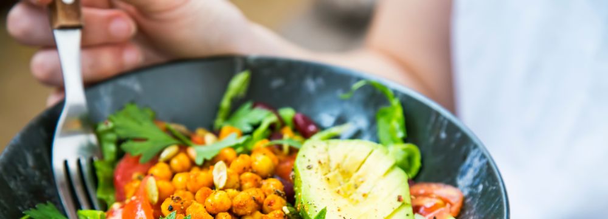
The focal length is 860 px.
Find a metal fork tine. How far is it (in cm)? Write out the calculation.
Location: (90, 180)
Edges: (84, 158), (96, 209)
Size in pixels = √((96 − 84)² + (209 − 158)²) = 52 px
Physical size ≈ 2.5 cm
Depth = focal length × physical size / size in pixels = 860 × 2.5 / 52 = 41.3 cm
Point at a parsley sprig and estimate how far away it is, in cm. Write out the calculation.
Location: (140, 132)
Edges: (117, 112), (160, 151)
Size in pixels = √((160 − 117)² + (151 − 112)²) = 58 px
Physical size ≈ 2.9 cm
Depth = focal length × physical size / size in pixels = 860 × 2.9 / 58 = 43.0 cm
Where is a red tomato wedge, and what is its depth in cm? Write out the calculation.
Location: (128, 173)
Edges: (116, 200), (139, 156)
Size in pixels = √((139 − 116)² + (200 − 156)²) = 50 px
Physical size ≈ 2.4 cm
Depth = focal length × physical size / size in pixels = 860 × 2.4 / 50 = 41.3 cm
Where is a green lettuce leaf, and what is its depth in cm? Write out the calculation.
Location: (385, 114)
Edges: (364, 79), (402, 142)
Size in pixels = √((402 − 364)² + (142 − 79)²) = 74 px
Physical size ≈ 3.7 cm
Depth = focal length × physical size / size in pixels = 860 × 3.7 / 74 = 43.0 cm
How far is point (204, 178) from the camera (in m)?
0.382
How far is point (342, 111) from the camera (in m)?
0.455
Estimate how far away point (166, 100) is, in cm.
45.8
